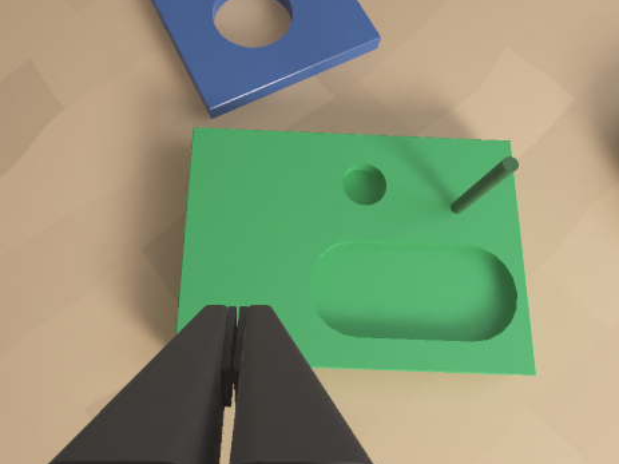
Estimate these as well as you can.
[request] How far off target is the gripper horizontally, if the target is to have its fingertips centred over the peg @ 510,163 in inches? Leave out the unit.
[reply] 5
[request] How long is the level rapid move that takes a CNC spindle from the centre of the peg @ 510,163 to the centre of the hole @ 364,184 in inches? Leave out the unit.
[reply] 2
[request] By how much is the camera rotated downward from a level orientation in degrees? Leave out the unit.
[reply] 74
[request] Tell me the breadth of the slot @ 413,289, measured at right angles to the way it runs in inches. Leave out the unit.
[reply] 2
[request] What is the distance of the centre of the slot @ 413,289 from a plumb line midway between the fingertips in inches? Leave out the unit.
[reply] 3
